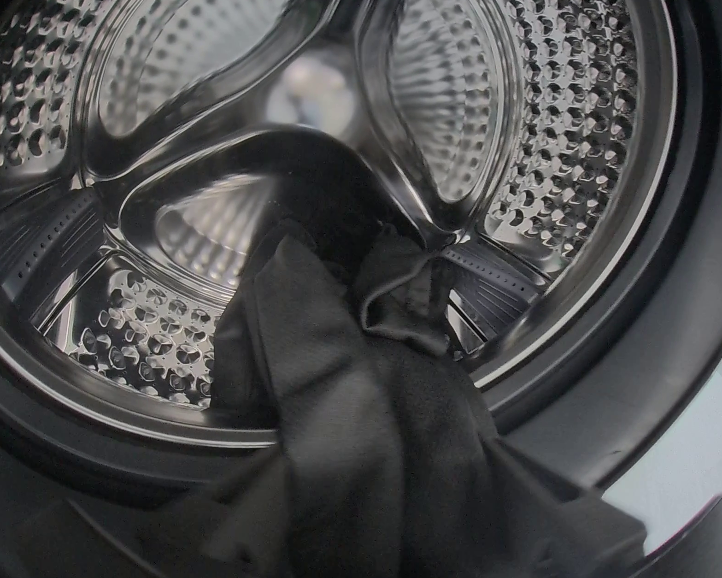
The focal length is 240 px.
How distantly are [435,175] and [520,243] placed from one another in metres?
0.136

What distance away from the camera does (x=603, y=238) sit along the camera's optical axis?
0.317ft

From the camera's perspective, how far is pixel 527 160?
0.786 feet

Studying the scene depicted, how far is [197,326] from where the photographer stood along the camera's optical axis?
22.6 cm

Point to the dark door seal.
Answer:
(685, 327)

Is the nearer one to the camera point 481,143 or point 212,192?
point 212,192

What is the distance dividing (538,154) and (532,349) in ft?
0.859

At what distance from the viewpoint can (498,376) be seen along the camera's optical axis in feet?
0.346

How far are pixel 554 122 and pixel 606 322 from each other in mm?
258

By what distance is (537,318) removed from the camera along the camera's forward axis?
0.118 m

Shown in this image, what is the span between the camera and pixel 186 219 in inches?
9.04

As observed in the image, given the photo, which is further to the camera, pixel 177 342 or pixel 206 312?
pixel 206 312

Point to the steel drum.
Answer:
(464,96)

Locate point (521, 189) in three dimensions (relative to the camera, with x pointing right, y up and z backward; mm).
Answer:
(199, 132, -253)

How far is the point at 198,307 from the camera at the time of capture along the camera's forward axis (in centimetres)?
24.4

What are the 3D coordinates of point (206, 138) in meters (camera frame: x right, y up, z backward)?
(-0.145, 0.140, -0.184)

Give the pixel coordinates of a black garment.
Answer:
(362,438)

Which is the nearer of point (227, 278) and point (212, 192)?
point (212, 192)

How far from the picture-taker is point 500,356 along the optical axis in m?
0.114

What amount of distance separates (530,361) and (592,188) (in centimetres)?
22.0
